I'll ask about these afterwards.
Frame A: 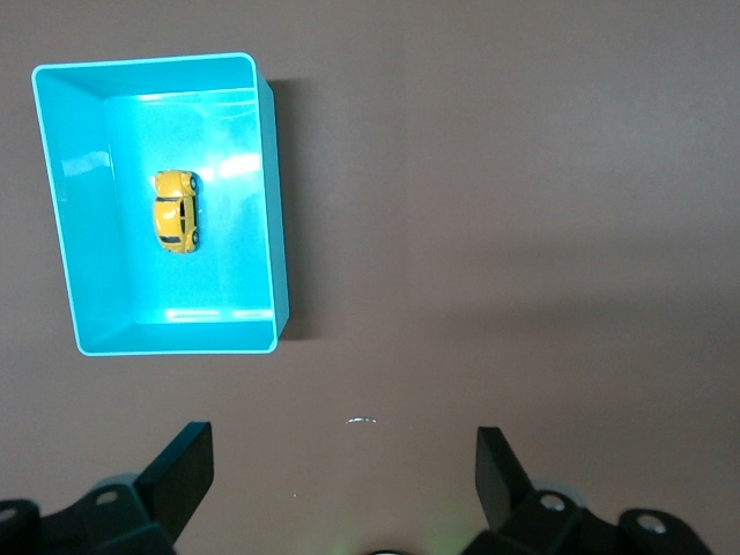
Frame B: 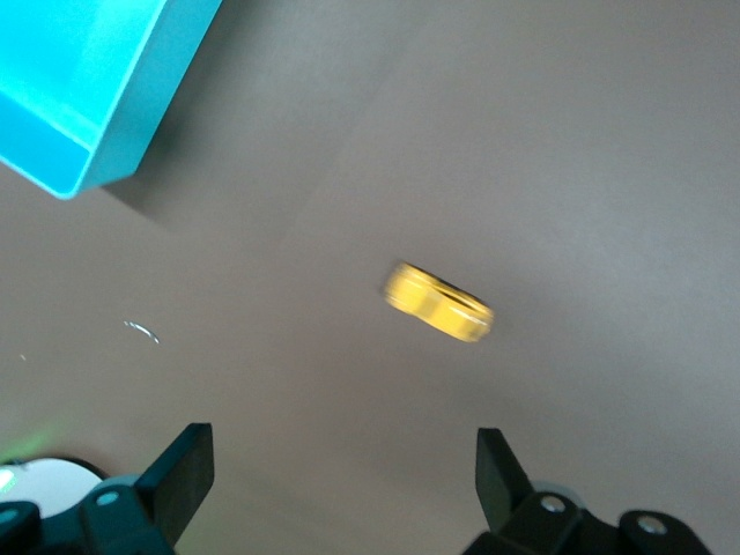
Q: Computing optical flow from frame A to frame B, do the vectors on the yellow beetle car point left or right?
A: right
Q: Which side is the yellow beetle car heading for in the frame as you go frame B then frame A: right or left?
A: left
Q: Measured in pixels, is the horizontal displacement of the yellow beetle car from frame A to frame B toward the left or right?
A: right
